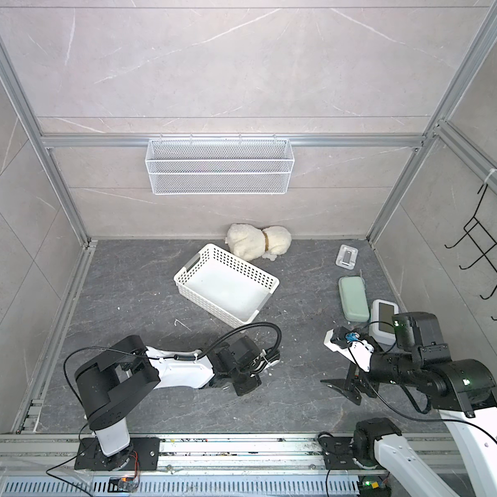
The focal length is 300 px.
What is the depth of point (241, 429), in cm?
79.1
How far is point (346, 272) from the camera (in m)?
1.13
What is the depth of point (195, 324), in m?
0.98
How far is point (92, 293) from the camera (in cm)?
107.1
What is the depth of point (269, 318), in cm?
101.1
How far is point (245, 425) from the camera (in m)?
0.80
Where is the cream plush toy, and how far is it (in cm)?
(248, 242), 108.8 cm
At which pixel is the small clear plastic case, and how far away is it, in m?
(347, 254), 1.159 m
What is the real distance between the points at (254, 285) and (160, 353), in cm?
59.2
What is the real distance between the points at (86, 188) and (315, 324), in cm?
92.7
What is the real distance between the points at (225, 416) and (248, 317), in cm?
27.7
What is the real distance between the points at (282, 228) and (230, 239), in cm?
21.3
